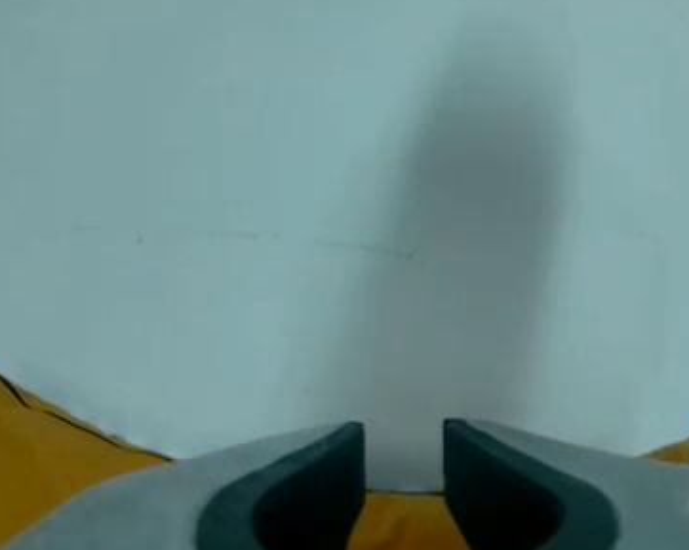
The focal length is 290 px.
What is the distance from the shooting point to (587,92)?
26.6 centimetres

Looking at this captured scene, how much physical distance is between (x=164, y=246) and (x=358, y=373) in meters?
0.268

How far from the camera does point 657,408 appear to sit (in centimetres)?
26.3

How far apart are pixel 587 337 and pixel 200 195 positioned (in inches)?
19.74

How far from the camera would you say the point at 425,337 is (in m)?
0.299

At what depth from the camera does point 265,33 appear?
11.96 inches

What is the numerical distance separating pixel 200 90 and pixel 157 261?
211 mm

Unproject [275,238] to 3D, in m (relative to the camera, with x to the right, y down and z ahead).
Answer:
(-0.075, -0.039, 0.311)

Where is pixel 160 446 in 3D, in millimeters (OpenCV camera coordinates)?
(-257, 224, 334)

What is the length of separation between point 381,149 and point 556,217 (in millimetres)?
222

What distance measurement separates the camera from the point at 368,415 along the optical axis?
306 millimetres

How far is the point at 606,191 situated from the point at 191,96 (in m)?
0.540

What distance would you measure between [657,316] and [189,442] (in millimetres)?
678

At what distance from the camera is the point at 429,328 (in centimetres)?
29.8

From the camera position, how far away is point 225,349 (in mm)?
321

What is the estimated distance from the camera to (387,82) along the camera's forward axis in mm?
293

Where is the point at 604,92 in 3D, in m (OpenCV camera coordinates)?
(0.349, -0.270, 0.262)

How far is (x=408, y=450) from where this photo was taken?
30.3 centimetres
